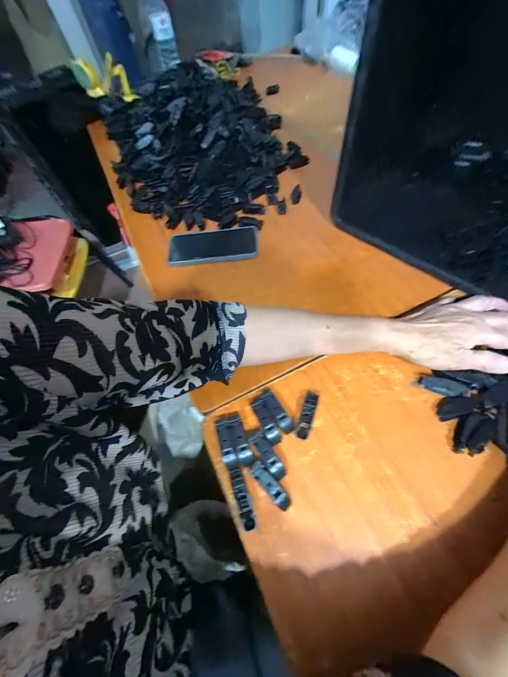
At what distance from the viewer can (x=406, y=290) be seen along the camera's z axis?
40.0 cm

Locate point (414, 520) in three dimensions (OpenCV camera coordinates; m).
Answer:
(0.160, 0.183, 0.262)

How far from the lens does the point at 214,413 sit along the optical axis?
0.329 m

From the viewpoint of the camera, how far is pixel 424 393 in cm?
32.3

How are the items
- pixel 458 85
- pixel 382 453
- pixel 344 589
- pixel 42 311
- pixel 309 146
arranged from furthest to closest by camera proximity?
pixel 309 146 > pixel 458 85 > pixel 382 453 > pixel 344 589 > pixel 42 311

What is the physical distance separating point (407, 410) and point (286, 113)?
854 millimetres

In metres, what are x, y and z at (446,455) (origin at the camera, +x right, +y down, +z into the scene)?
(0.213, 0.130, 0.289)

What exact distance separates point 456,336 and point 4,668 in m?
0.424

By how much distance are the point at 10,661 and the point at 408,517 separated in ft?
1.006

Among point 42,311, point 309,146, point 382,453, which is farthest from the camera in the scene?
point 309,146

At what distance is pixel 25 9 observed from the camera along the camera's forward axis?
148.9cm

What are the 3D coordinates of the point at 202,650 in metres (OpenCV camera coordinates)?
(-0.059, 0.355, 0.296)

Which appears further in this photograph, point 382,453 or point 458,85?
point 458,85

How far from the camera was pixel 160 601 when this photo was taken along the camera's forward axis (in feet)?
0.753

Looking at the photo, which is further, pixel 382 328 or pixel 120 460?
pixel 382 328

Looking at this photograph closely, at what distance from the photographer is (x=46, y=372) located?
0.181 meters

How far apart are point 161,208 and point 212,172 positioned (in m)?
0.132

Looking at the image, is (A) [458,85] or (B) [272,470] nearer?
(B) [272,470]

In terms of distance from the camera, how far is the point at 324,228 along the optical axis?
1.607 ft

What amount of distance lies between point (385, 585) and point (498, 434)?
0.635ft

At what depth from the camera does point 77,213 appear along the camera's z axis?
1.415m

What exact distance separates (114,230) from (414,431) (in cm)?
163.9

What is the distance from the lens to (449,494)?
0.272 meters
